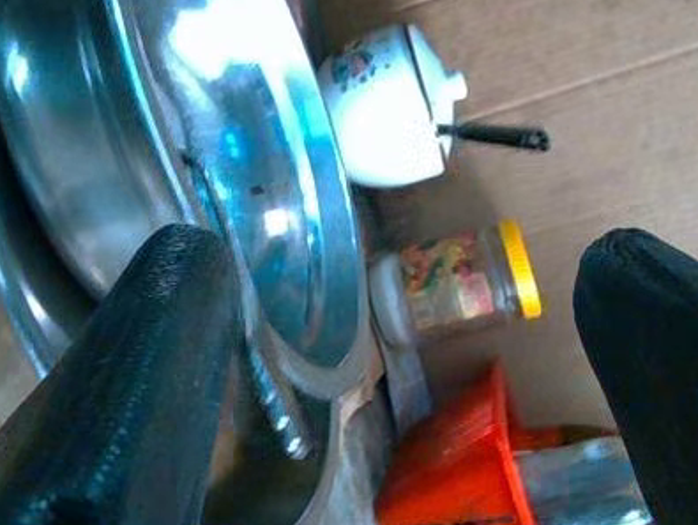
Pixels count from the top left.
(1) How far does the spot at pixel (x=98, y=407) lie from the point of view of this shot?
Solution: approximately 63 mm
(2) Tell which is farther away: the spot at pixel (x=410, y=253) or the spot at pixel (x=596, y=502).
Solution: the spot at pixel (x=410, y=253)
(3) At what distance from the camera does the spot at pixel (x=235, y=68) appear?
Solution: approximately 242 mm
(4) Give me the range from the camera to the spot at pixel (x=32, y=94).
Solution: approximately 130 mm
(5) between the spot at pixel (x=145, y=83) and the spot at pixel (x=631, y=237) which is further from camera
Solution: the spot at pixel (x=145, y=83)
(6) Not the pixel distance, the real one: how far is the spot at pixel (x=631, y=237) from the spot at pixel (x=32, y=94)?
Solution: approximately 105 mm
